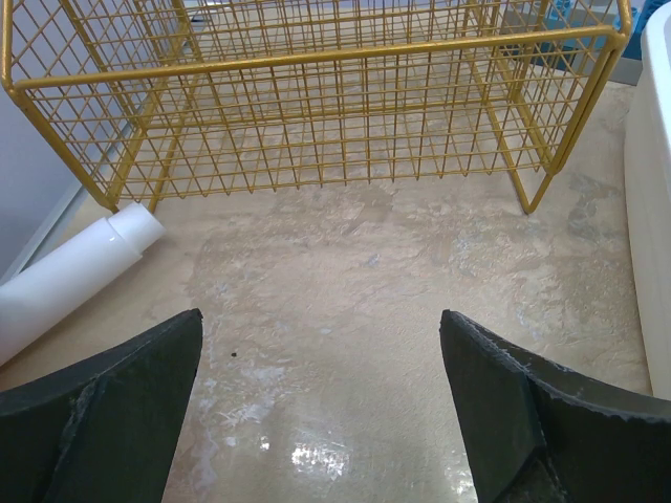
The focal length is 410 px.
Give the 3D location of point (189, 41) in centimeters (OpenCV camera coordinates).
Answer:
(-16.2, -22.5, 42.7)

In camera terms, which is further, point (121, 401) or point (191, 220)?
point (191, 220)

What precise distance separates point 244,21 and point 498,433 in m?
0.489

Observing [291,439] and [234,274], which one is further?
[234,274]

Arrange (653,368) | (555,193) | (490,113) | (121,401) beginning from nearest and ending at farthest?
(121,401), (653,368), (555,193), (490,113)

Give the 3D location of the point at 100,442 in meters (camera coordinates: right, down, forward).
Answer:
(-0.051, 0.040, 0.085)

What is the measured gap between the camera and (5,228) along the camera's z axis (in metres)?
0.290

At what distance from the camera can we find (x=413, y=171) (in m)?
0.289

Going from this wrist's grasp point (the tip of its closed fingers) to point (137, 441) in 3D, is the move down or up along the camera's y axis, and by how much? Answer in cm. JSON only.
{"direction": "down", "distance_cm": 2.2}

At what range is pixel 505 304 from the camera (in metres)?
0.224

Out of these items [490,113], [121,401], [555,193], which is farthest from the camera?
[490,113]

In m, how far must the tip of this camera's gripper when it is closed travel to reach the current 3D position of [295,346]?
0.078

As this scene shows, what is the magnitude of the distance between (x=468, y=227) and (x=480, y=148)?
0.247 ft

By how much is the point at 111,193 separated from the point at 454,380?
214 mm

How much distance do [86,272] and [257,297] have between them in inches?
3.59

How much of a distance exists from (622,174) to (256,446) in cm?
28.2

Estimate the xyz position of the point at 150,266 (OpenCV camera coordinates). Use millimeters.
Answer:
(-122, 8, 259)

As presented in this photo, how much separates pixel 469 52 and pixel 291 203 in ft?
0.711

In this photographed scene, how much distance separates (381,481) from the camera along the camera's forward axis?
179 millimetres

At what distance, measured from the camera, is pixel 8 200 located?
29.5 cm

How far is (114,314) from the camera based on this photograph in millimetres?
241

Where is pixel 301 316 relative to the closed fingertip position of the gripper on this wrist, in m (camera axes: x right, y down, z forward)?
(-0.015, 0.010, 0.082)

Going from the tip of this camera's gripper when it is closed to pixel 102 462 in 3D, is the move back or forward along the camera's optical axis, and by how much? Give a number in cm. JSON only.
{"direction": "back", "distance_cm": 6.2}

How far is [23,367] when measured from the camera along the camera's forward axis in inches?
8.87

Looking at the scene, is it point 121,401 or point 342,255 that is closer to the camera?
point 121,401

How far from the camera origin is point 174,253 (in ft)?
0.865

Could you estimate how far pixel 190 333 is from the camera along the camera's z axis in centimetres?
13.7
